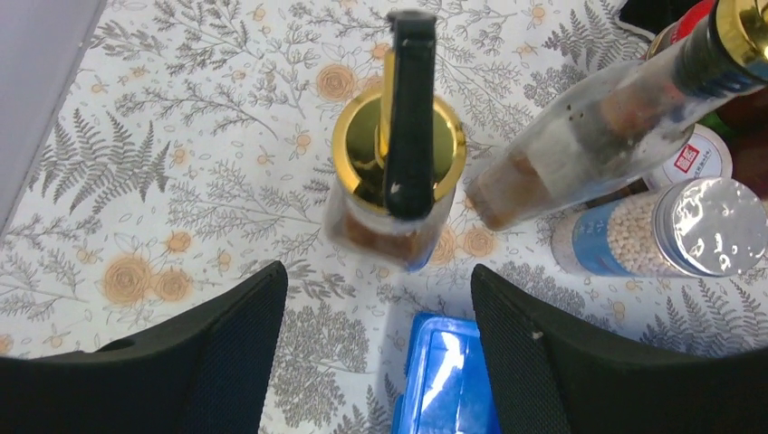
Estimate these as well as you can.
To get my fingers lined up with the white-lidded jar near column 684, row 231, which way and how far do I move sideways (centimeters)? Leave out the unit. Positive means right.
16.6
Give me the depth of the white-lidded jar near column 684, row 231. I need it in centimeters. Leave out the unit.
21.2
